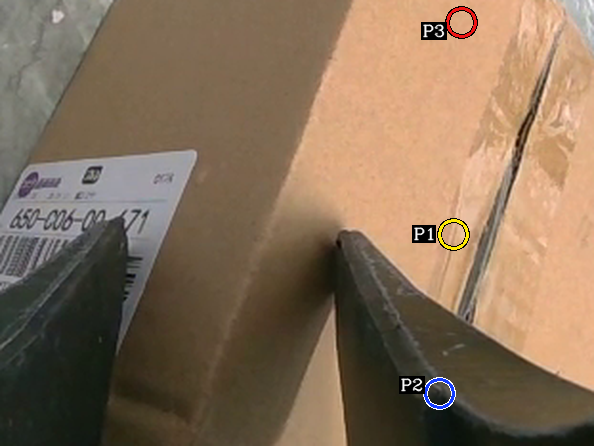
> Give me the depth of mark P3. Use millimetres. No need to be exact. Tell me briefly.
Mark P3 lies at roughly 179 millimeters from the camera.
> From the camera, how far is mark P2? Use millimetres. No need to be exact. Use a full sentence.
The estimated depth of mark P2 from the camera is 73 millimeters.
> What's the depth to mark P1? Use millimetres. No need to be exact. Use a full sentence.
Looking through the camera, mark P1 is about 182 millimeters away.
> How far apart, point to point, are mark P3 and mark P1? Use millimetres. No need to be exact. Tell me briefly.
From mark P3 to mark P1 it is 51 millimeters.
